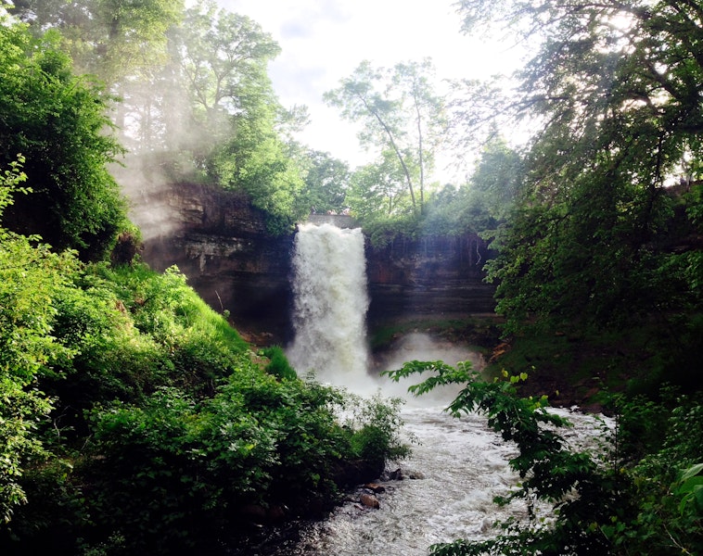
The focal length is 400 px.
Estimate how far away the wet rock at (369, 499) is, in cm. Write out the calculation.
Endpoints: (359, 499), (379, 503)
True size ~ 35.3 cm
Size in the image = sqrt((379 - 359)**2 + (503 - 499)**2) = 20 px
Distance from the camera = focal length * true size / size in the image = 400 * 35.3 / 20 = 706.0 cm
